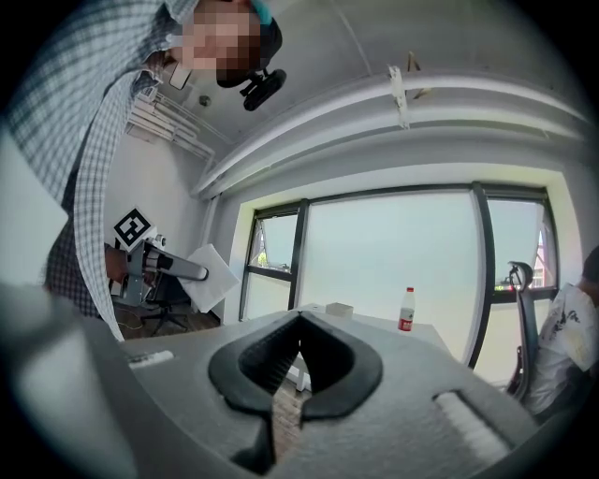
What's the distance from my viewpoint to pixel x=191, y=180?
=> 206 cm
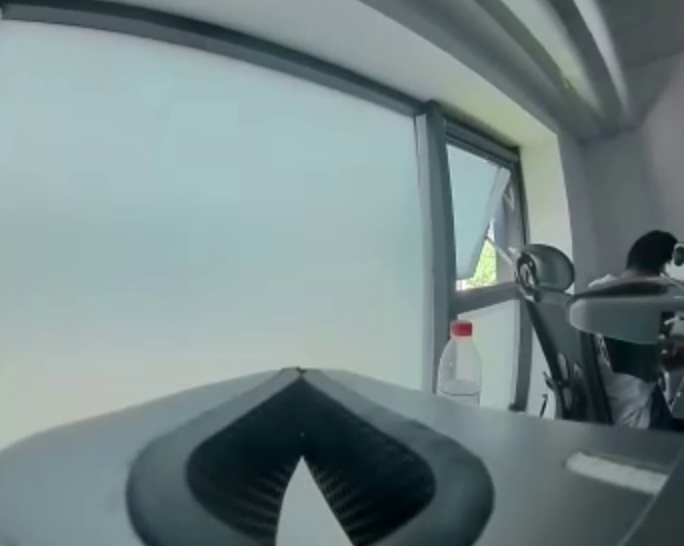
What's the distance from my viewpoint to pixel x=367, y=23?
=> 71 cm
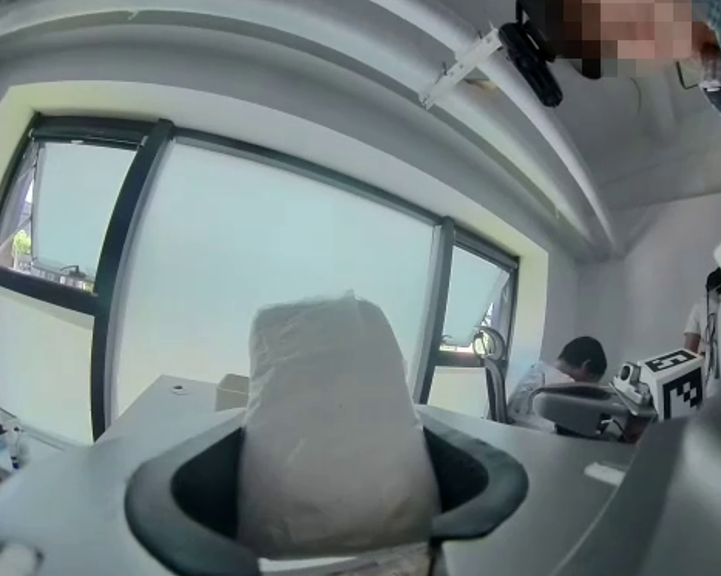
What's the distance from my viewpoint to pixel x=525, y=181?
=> 125 cm
